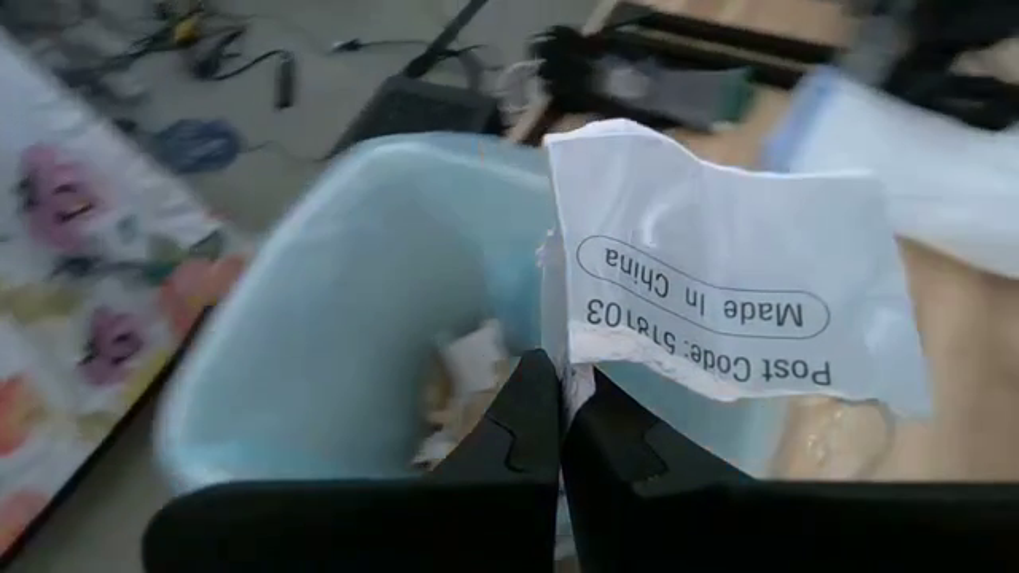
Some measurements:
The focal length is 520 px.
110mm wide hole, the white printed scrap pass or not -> Yes
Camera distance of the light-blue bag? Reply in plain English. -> The depth at the light-blue bag is 272mm.
